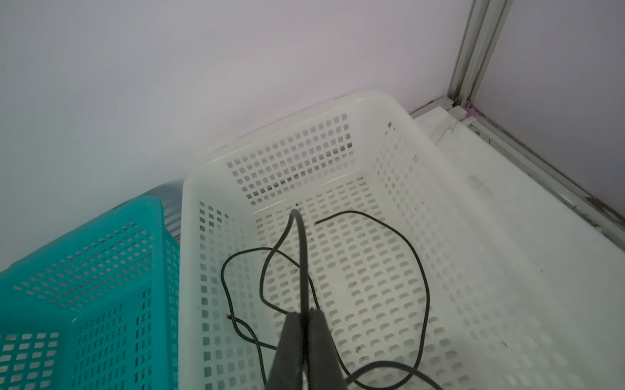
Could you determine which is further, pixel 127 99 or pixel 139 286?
pixel 139 286

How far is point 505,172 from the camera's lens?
316 millimetres

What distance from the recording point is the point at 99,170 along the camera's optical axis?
0.831 ft

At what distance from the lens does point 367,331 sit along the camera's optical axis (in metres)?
0.259

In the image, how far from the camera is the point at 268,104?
0.288 meters

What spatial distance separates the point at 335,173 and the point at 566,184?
0.295m

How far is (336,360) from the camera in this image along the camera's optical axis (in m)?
0.071

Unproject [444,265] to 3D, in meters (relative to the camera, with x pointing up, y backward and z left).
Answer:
(-0.065, -0.245, -0.131)

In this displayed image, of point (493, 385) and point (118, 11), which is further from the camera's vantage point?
point (493, 385)

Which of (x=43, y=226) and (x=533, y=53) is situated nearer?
(x=43, y=226)

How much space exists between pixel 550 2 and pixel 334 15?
24.0 cm

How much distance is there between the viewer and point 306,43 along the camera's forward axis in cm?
25.4

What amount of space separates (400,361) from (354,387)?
0.050 m

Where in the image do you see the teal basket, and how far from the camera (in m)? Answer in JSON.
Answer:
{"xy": [60, 313], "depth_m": 0.317}

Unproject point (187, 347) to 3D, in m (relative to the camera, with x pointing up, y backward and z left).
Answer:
(-0.113, -0.188, 0.099)

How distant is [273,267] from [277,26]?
254 mm

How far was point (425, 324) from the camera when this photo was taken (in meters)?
0.249

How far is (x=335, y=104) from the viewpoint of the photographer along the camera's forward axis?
289 mm
